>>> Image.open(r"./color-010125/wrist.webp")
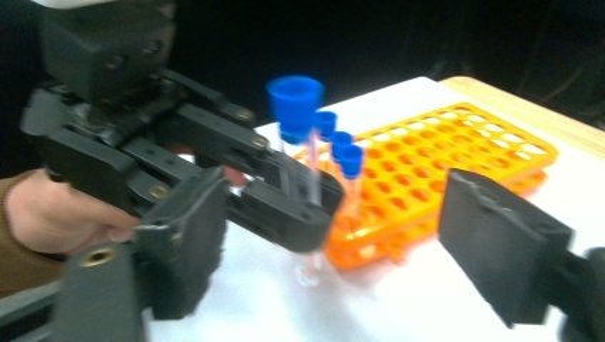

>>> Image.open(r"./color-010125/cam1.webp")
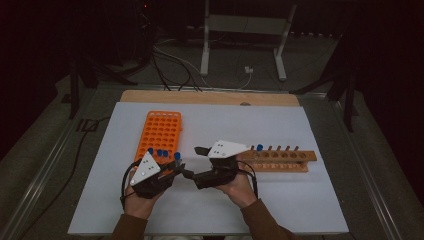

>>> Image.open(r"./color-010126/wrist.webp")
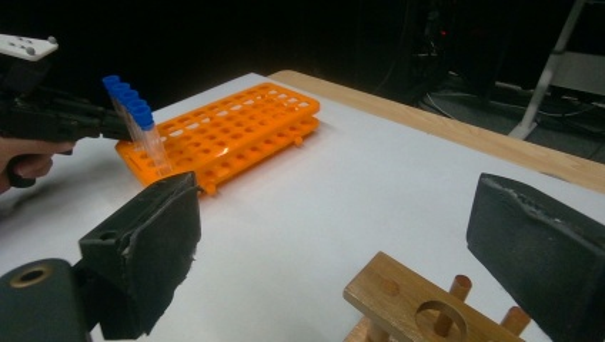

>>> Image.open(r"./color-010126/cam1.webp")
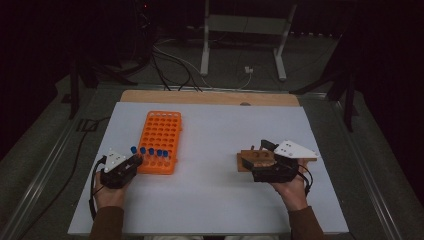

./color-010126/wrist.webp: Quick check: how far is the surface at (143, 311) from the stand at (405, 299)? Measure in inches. Looks like 5.2 in.
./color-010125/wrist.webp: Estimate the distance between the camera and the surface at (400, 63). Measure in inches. About 57.4 in.
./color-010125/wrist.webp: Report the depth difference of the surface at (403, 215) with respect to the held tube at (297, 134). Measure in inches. My estimate is 5.1 in.
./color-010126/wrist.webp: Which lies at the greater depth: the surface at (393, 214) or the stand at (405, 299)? I think the surface at (393, 214).
